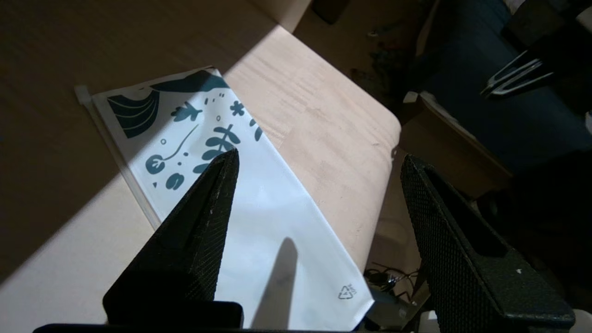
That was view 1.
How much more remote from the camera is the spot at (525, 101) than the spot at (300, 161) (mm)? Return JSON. {"estimate_mm": 876}
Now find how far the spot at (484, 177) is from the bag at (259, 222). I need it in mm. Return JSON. {"estimate_mm": 1640}
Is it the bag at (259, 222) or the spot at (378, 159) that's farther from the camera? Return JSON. {"estimate": "spot at (378, 159)"}
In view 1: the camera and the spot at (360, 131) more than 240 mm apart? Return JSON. {"estimate": true}
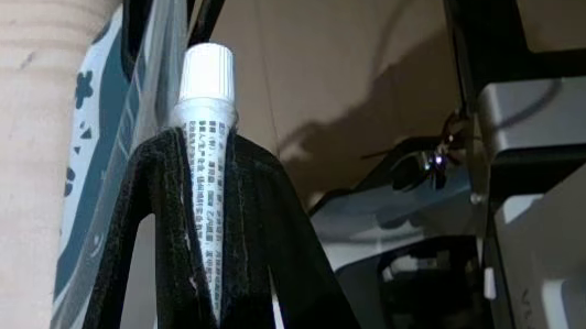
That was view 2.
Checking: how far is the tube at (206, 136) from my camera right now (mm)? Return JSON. {"estimate_mm": 113}
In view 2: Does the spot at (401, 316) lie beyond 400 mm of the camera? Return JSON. {"estimate": true}
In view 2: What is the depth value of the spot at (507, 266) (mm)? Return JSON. {"estimate_mm": 520}
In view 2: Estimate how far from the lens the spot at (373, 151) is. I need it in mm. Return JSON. {"estimate_mm": 1200}
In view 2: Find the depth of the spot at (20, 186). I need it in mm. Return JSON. {"estimate_mm": 299}
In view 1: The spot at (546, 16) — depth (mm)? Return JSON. {"estimate_mm": 252}
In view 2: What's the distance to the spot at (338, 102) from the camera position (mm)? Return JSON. {"estimate_mm": 1221}
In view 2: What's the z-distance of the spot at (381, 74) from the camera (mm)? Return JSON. {"estimate_mm": 1254}
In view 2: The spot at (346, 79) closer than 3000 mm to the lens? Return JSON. {"estimate": true}
